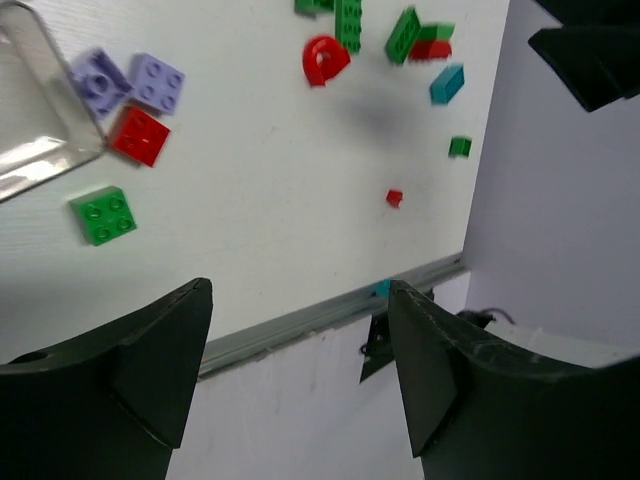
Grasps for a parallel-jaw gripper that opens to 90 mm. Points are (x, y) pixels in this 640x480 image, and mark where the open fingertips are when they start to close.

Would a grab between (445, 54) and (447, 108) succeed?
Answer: Yes

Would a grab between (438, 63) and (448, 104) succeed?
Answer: Yes

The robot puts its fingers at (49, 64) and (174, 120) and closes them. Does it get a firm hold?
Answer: Yes

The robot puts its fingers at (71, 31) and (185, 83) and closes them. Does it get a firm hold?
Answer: Yes

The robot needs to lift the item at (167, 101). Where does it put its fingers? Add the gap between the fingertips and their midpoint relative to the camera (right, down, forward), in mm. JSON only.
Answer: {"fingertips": [[68, 45], [169, 141]], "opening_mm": 87, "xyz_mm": [-131, -101, 272]}

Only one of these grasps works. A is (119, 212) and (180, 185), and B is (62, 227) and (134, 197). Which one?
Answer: B

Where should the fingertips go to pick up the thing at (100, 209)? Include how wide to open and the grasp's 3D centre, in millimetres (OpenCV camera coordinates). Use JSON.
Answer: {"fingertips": [[62, 230], [136, 200]], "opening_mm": 54, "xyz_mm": [-151, -21, 280]}

